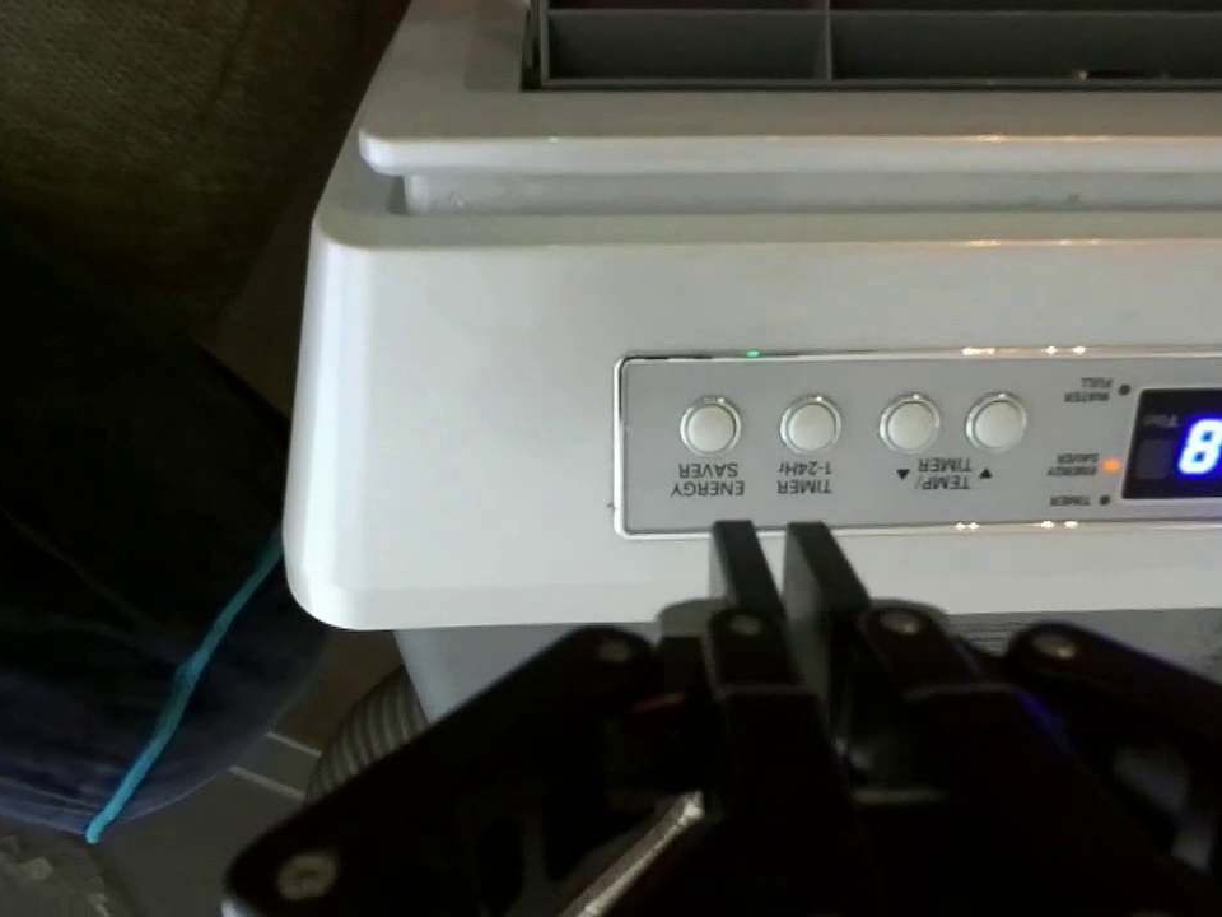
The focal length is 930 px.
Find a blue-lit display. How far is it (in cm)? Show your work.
Position in the image: (1206, 443)
Edge pixels: (1206, 390), (1206, 497)
Size in pixels = 497 - 390 = 107 px
True size ≈ 3.0 cm
Distance = focal length * true size / size in pixels = 930 * 3.0 / 107 = 26.1 cm
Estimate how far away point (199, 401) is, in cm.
29.6
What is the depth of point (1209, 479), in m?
0.250
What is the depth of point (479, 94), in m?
0.245
